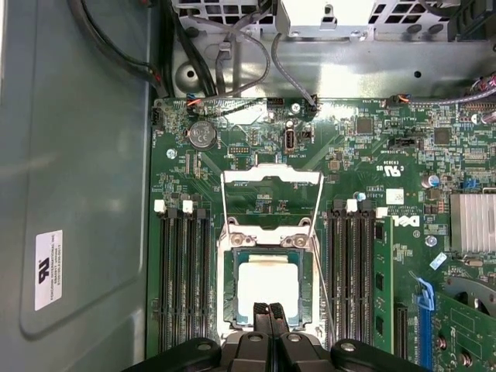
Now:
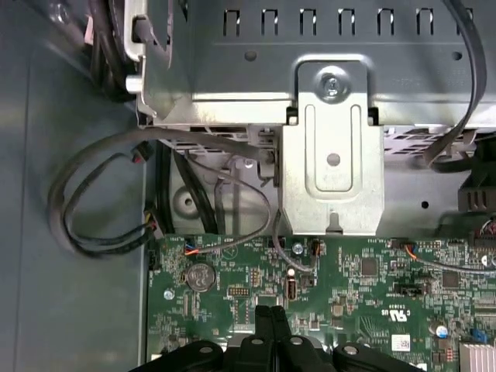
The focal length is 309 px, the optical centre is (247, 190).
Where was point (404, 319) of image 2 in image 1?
[398, 174]
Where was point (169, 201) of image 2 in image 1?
[171, 77]
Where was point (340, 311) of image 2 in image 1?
[337, 166]
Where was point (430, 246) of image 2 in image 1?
[422, 105]
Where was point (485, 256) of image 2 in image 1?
[475, 115]
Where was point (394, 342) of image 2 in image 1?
[388, 196]
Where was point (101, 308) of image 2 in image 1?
[108, 119]
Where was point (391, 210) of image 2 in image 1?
[385, 79]
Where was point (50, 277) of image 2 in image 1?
[64, 35]
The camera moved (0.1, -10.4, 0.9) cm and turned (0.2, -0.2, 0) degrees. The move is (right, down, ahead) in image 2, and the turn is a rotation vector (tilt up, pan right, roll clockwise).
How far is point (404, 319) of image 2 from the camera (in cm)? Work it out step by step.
In image 1: (398, 174)
Lens distortion: small
With the camera's turn undone = (398, 174) rotated by (-0.2, 0.2, 0) degrees = (399, 175)
Disparity in y = 175 - 319 = -144 px
Pixels from centre = 175 - 190 = -15 px
Depth = (focal length · move down - pixels from centre · move ahead) / disparity = (309 · (-10.4) - (-15) · 0.9) / (-144) = (-3213.6 - (-13.5)) / (-144) = -3200.1 / (-144) = 22.2 cm
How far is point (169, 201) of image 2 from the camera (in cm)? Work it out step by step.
In image 1: (171, 77)
Lens distortion: small
With the camera's turn undone = (171, 77) rotated by (-0.2, 0.2, 0) degrees = (172, 78)
Disparity in y = 78 - 201 = -123 px
Pixels from centre = 78 - 190 = -112 px
Depth = (focal length · move down - pixels from centre · move ahead) / disparity = (309 · (-10.4) - (-112) · 0.9) / (-123) = (-3213.6 - (-100.8)) / (-123) = -3112.8 / (-123) = 25.3 cm
